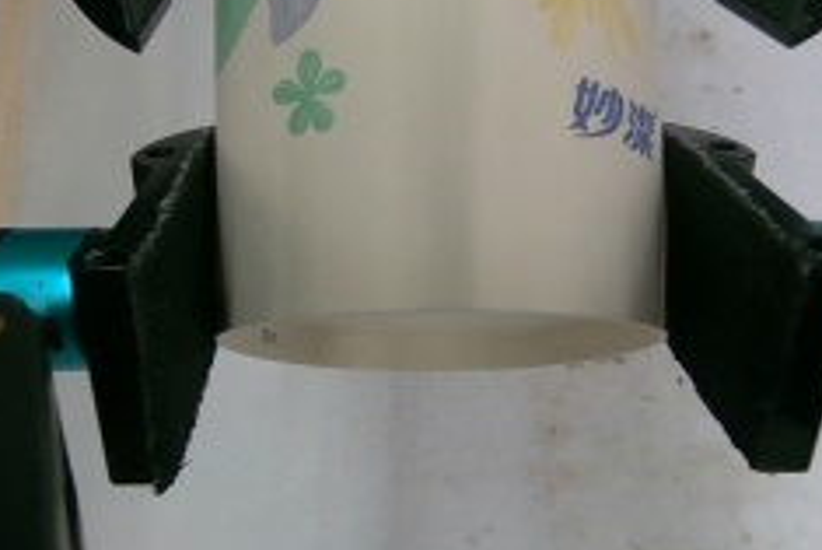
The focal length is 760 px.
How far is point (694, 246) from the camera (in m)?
0.09
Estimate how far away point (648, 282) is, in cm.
8.0
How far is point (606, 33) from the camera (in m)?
0.07
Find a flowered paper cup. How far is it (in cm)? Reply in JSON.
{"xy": [438, 57], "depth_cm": 7.0}
